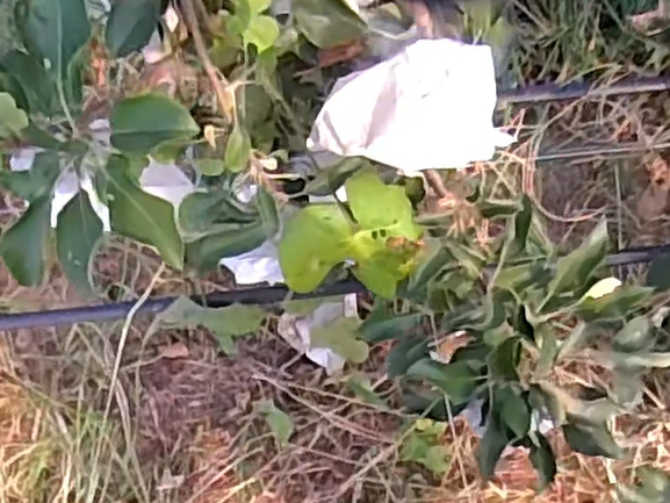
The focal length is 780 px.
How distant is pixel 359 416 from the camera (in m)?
1.126

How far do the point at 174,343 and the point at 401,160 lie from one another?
2.354 ft

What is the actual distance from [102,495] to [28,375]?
0.208 meters

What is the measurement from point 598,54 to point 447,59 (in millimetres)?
839

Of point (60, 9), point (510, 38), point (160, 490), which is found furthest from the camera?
point (510, 38)

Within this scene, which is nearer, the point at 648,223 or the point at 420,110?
the point at 420,110

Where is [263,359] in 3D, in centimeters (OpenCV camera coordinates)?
(-10.6, 16.0, 115.4)

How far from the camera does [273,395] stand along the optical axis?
111.0 cm

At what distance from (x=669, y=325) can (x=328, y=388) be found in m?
0.478

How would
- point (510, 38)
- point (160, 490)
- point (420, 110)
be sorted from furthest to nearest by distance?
point (510, 38) → point (160, 490) → point (420, 110)

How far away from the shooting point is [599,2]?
1204 millimetres

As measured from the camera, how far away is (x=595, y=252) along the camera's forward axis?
551 millimetres

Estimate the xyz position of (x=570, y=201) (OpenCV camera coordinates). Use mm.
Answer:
(340, -72, 1105)

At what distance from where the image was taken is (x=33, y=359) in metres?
1.173

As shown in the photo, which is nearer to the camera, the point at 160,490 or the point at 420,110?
the point at 420,110

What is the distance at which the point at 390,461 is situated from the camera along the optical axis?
1106 millimetres

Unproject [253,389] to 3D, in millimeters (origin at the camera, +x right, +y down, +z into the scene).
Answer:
(-120, 206, 1159)

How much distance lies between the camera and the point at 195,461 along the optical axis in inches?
44.95

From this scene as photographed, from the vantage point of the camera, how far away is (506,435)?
22.94 inches

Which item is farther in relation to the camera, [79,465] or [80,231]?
[79,465]

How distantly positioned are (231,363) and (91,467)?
0.245 m

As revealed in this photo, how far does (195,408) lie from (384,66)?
31.32 inches

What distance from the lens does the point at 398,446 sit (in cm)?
108.8
